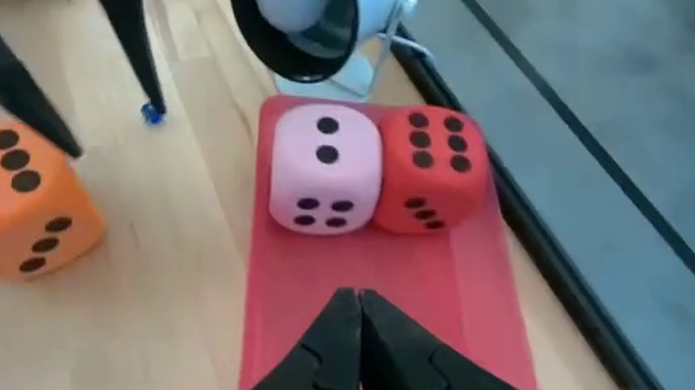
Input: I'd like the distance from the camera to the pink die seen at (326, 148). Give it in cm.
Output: 31.2 centimetres
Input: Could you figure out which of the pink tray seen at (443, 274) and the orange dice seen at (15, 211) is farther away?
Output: The pink tray
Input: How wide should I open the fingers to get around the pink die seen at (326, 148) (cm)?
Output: 7.9 centimetres
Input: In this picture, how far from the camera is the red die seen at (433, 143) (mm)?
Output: 326 millimetres
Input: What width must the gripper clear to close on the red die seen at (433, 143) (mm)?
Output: 78 millimetres
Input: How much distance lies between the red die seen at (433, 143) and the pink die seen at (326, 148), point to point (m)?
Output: 0.082 metres
